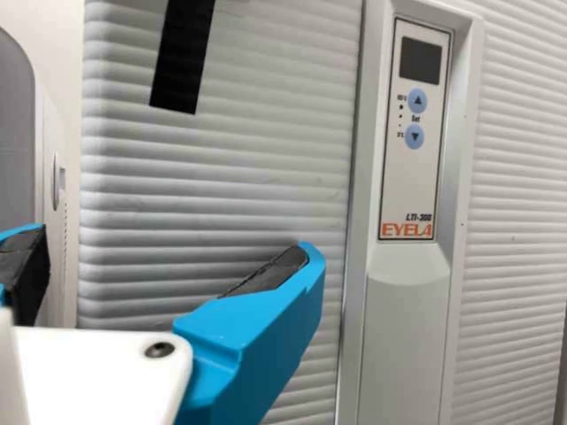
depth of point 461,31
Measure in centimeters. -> 23.3 cm
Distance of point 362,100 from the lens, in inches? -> 8.2 in
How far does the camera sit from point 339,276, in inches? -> 8.4 in
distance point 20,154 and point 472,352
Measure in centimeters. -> 30.1 cm
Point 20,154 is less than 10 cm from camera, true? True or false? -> false
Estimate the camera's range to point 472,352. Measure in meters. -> 0.264 m
